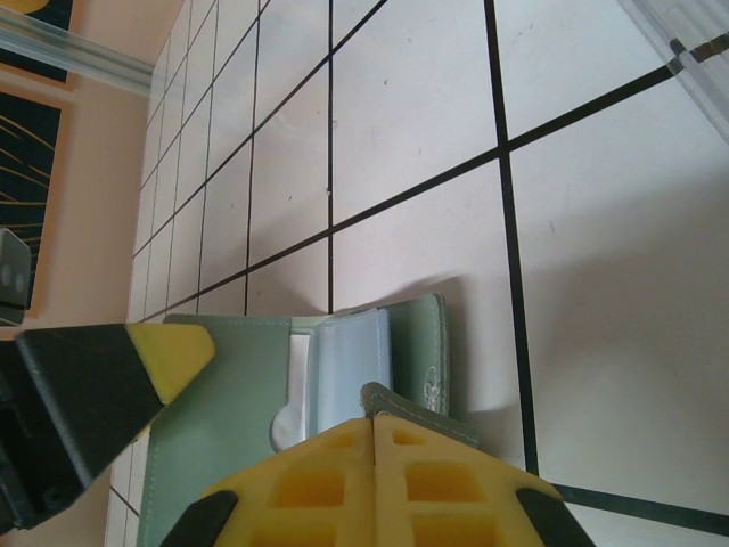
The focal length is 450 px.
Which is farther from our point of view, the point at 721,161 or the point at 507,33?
the point at 507,33

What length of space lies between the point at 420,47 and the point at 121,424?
0.186 meters

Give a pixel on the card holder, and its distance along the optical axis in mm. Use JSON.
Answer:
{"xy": [228, 422], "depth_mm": 192}

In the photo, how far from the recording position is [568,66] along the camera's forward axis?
0.127 m

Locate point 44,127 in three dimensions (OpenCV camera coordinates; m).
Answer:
(-0.470, -0.223, 0.656)

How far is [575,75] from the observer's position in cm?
12.6

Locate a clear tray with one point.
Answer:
(684,25)

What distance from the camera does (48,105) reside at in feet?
2.177

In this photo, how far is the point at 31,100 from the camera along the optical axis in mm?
653

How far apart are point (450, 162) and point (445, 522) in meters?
0.128

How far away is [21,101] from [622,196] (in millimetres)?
809

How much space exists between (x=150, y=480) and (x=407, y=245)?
0.460 ft

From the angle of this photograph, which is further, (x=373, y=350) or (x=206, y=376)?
(x=206, y=376)

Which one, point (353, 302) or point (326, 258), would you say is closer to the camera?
point (353, 302)

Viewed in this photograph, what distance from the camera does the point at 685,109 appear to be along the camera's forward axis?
0.103 m

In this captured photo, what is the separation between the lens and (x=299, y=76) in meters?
0.269

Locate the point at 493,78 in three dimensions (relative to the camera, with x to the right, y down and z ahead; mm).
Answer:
(43, -67, 149)

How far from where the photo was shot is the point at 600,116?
0.118 metres

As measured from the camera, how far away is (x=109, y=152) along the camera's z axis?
0.696m
